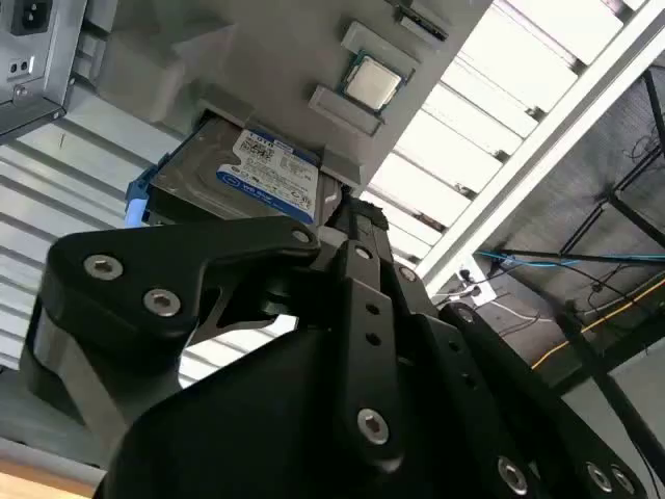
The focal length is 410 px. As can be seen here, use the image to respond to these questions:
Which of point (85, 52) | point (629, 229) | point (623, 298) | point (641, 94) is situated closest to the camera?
point (85, 52)

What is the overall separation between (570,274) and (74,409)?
157.3 cm

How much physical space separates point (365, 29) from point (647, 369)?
5.315 ft

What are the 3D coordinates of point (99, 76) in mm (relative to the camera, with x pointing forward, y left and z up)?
(172, 97, 72)

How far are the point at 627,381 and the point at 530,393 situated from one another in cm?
168.8

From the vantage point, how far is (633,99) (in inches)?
43.35

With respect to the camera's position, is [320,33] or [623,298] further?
[623,298]

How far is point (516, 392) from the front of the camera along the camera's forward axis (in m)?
0.097

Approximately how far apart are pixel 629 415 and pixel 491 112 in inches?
39.02

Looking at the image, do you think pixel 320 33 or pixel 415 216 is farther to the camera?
pixel 415 216

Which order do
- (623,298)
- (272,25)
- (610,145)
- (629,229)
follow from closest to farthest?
(272,25), (610,145), (629,229), (623,298)

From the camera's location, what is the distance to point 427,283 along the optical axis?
41.0 cm

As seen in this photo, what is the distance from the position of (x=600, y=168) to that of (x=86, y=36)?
1.335 m

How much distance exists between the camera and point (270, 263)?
10.4 centimetres

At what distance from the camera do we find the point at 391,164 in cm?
34.1

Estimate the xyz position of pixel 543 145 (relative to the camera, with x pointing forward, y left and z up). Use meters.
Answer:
(0.331, -0.173, 0.083)

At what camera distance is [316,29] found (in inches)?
11.07

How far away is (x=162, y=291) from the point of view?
75 millimetres

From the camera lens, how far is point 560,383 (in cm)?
166.0

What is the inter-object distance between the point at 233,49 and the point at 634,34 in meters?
0.282

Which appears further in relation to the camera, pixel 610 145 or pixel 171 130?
pixel 610 145

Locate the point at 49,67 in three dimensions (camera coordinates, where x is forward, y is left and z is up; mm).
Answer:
(295, 203, 131)

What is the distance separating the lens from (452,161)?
0.340 meters
